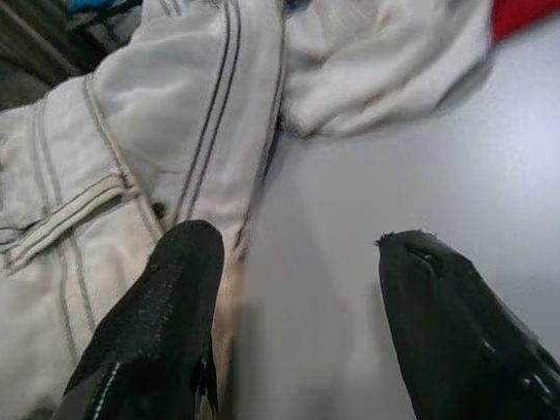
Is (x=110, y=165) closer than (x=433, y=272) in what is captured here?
No

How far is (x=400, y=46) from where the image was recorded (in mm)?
180

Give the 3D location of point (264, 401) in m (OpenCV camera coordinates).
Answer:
(-0.005, 0.063, 0.135)

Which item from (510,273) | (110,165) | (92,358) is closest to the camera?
(92,358)

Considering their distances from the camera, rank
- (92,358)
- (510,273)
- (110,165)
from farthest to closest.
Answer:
(110,165)
(510,273)
(92,358)

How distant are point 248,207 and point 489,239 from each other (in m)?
0.091

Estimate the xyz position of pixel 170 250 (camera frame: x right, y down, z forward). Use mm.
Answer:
(-22, 8, 82)

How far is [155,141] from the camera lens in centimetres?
17.3

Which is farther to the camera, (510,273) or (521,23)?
(521,23)

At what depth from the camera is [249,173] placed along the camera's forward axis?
178 millimetres

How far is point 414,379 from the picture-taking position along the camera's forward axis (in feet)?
0.276

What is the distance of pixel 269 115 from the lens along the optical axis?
187 millimetres

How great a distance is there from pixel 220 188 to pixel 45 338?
0.083 meters

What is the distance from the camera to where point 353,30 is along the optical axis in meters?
0.195

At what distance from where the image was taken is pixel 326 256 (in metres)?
0.159

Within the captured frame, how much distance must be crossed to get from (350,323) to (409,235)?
0.054m

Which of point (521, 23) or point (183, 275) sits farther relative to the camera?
point (521, 23)

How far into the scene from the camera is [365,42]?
18.9cm

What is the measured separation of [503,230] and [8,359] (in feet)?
0.504

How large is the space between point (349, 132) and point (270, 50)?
2.22 inches

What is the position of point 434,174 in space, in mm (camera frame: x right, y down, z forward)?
(56, -13, 154)

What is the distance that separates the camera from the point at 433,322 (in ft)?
0.245

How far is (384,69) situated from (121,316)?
155 mm
